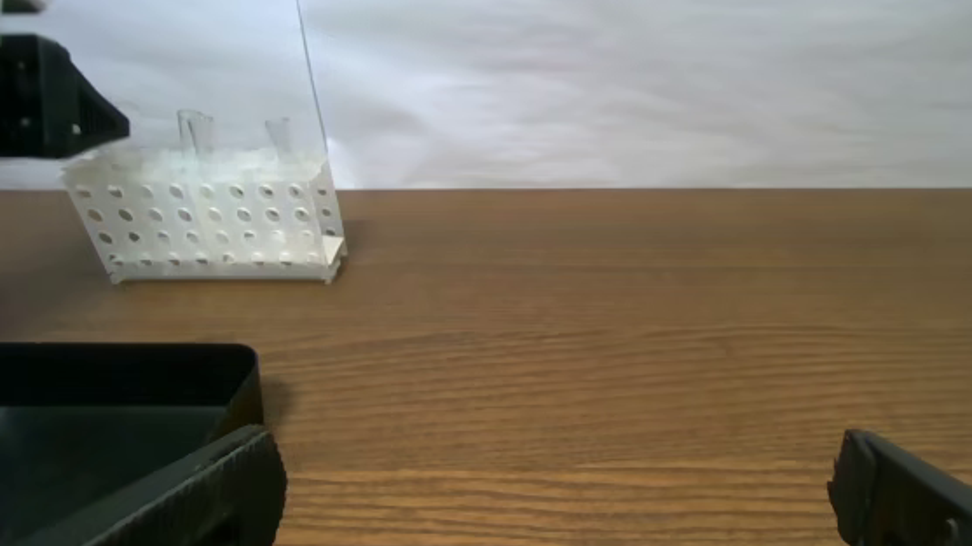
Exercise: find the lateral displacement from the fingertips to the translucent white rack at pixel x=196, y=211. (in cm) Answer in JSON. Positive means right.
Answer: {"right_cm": -29}
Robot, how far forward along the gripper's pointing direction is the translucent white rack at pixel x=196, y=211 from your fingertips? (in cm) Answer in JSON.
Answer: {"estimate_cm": 30}
